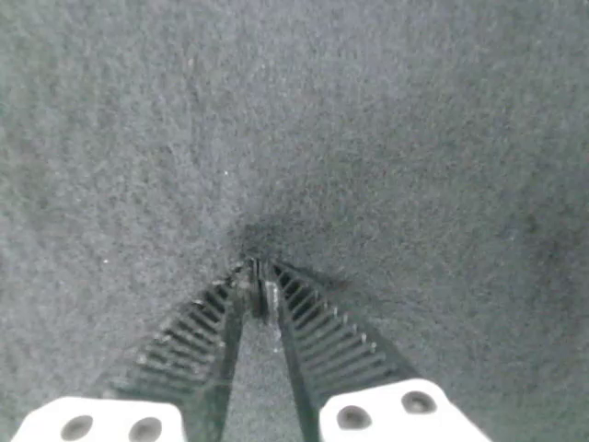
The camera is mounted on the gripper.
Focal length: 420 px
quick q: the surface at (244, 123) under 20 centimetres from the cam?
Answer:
Yes
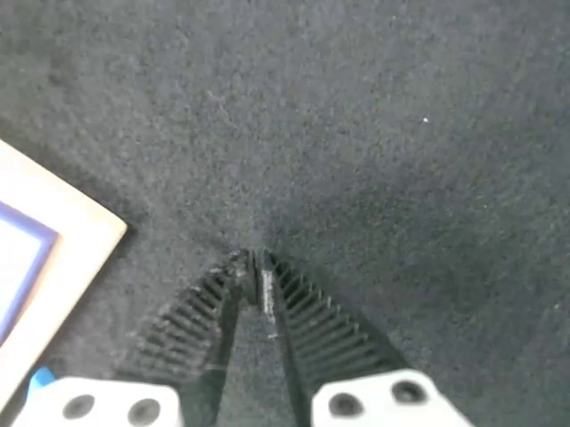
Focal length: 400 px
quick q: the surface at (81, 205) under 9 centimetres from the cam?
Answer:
No
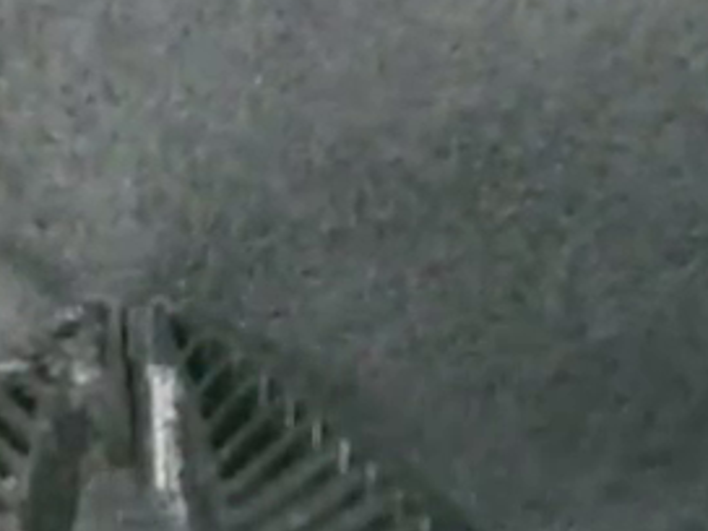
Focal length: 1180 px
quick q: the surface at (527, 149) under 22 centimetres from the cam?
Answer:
Yes
